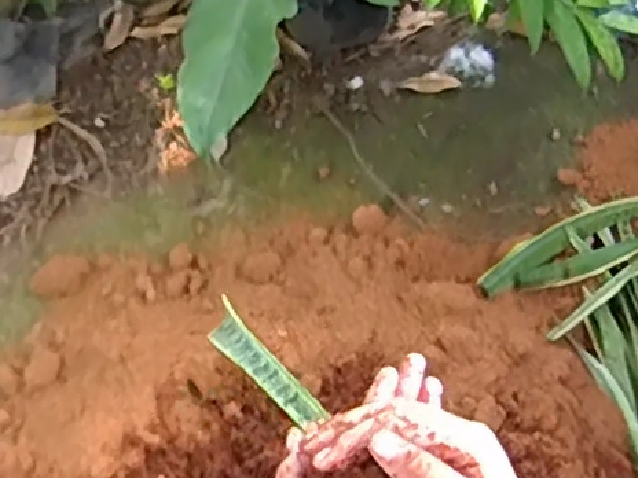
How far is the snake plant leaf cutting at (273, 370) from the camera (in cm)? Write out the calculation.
Opposite edges: (221, 296), (327, 418)
Real size: about 11.1 cm
Size in pixels = sqrt((327 - 221)^2 + (418 - 296)^2) = 162 px
Focal length: about 830 px
Depth = focal length * real size / size in pixels = 830 * 11.1 / 162 = 56.9 cm
